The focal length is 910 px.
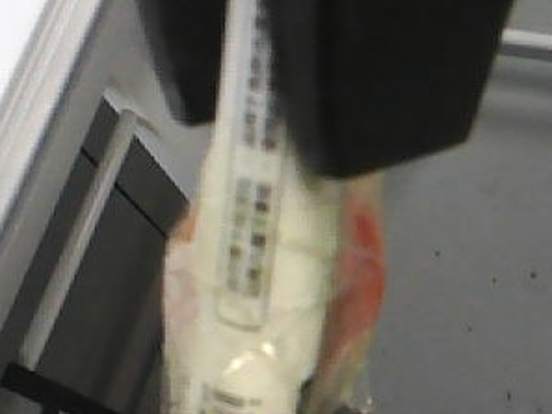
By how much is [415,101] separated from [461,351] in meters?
1.02

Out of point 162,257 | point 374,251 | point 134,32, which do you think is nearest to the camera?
point 374,251

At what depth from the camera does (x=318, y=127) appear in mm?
92

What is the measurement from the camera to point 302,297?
104mm

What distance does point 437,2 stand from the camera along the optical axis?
93mm

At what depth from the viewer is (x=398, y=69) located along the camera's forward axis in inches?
3.69

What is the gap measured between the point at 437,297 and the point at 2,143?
860 millimetres

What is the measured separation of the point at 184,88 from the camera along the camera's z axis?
10.4 cm

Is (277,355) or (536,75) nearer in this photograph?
(277,355)

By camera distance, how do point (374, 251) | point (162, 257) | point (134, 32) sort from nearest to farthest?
point (374, 251) < point (134, 32) < point (162, 257)

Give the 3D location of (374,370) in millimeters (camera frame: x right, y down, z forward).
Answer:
(118, 196, 1099)

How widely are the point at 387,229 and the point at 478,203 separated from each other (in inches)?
4.54

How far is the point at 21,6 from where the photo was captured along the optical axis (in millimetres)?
329

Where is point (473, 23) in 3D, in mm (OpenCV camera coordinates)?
(20, -19, 97)

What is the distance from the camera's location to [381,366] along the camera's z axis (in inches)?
43.29

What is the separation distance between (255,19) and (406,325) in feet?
3.44

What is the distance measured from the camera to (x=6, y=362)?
403 mm

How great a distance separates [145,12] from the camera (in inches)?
3.97

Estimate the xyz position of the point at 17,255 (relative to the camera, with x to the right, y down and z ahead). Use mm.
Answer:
(-100, 19, 351)

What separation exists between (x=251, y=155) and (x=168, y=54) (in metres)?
0.02

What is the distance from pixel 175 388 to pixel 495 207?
1.08 m

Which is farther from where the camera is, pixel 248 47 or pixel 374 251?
pixel 374 251

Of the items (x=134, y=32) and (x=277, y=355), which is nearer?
(x=277, y=355)
